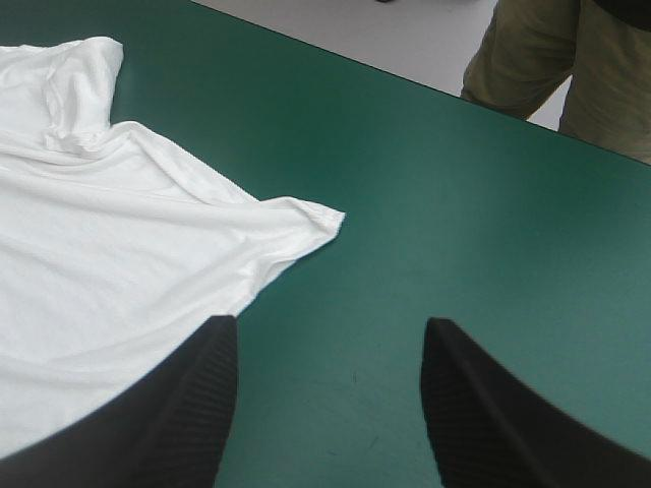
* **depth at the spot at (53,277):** 50.8 centimetres
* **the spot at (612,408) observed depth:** 43.9 centimetres
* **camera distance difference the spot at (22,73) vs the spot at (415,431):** 20.0 centimetres
